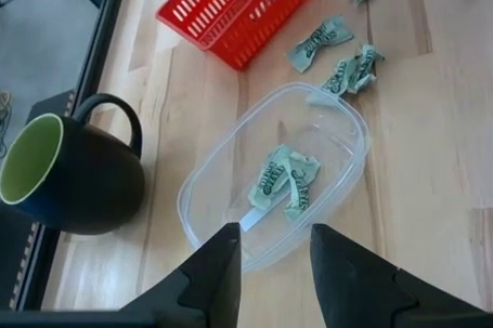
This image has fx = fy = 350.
Prompt: does the gripper need to shift right to line up with the red basket seen at <204, 11>
Write 1 for yes and 0 for no.
Response: 0

Prompt: How far should the fingers shift up or down, in the wrist frame, to be in line with the red basket seen at <204, 11> (centimetres)?
Response: 9.8 cm up

Prompt: By how much, and which way, is the mug seen at <72, 178> off to the side of the gripper (centimetres)?
Response: 15.1 cm left

Prompt: Approach-axis distance from fingertips to the mug seen at <72, 178>, please. Report lengths in centimetres.
Response: 17.0 cm

Prompt: how far ahead along the gripper direction is the red basket seen at <204, 11>
Report lengths in centimetres.
Response: 34.2 cm

